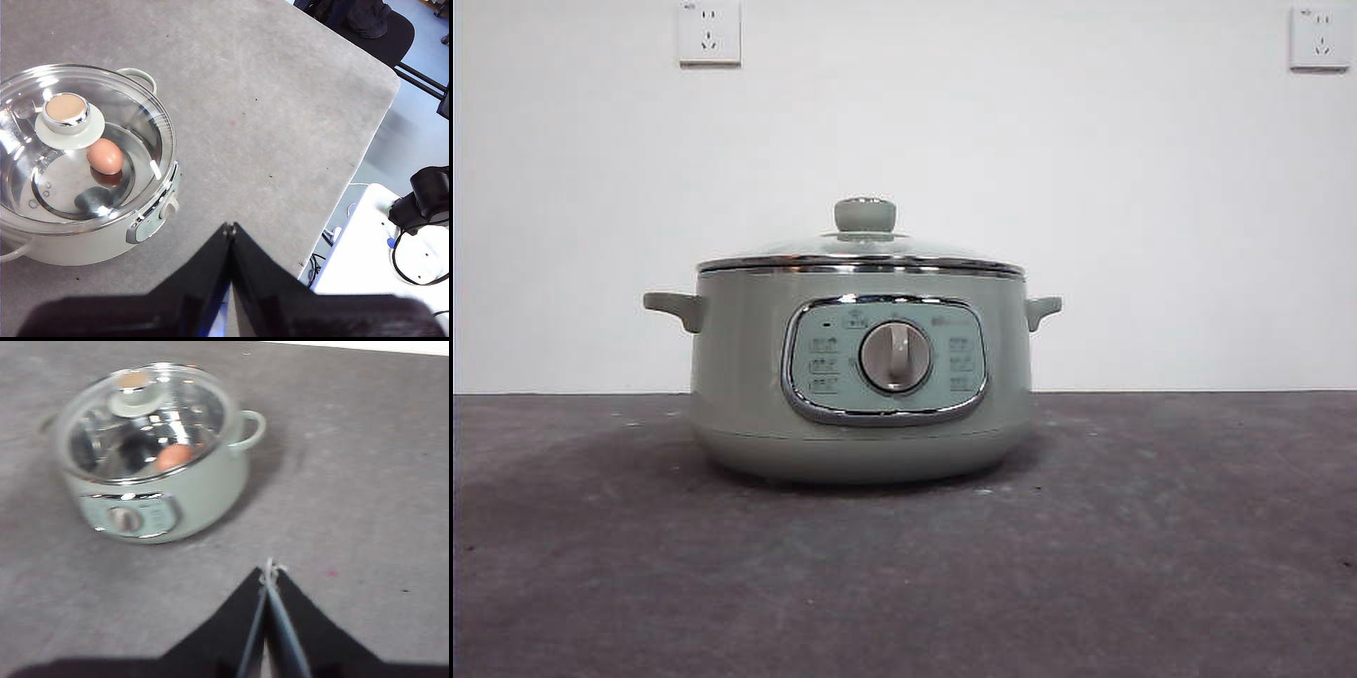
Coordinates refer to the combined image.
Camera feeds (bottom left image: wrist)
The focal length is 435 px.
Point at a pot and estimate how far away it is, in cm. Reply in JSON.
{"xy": [200, 494], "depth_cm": 52.9}
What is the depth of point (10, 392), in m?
0.86
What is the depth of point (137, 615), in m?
0.53
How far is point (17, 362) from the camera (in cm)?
92.8
